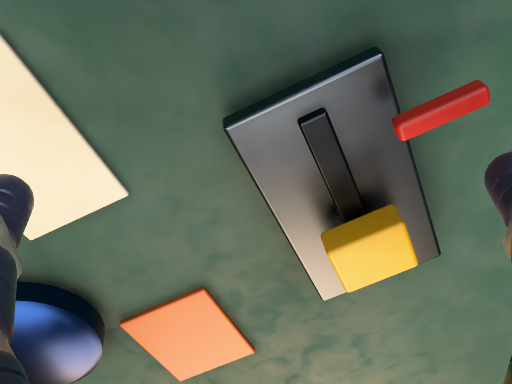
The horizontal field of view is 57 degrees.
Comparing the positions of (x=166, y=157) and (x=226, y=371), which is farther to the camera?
(x=226, y=371)

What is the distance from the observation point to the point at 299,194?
0.307m

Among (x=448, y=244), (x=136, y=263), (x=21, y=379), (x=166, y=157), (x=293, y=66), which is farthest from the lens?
(x=448, y=244)

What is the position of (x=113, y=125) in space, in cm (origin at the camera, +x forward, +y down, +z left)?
(28.4, -4.0, 8.7)

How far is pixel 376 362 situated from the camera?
18.66 inches

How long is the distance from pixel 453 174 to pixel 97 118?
248 millimetres

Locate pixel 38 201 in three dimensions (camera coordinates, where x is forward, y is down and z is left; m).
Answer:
(0.305, 0.006, 0.142)

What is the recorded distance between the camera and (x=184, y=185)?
317mm

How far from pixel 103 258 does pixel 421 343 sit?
318mm

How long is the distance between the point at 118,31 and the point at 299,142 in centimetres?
11.9

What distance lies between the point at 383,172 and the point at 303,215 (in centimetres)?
6.0

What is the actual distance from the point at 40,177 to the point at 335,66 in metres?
0.194

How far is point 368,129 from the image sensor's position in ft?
0.932

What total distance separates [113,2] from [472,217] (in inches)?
11.81

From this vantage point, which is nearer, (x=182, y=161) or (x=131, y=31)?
(x=131, y=31)

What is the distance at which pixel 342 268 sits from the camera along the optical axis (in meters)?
0.301

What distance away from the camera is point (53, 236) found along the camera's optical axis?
329 mm

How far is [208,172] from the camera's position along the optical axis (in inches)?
12.33

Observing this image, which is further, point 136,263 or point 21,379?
point 136,263

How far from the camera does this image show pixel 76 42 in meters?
0.253

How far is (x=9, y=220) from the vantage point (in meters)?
0.192

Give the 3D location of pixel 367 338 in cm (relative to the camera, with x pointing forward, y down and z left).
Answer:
(44.8, 14.0, -10.7)

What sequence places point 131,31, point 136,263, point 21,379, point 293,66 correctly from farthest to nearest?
point 136,263
point 293,66
point 131,31
point 21,379
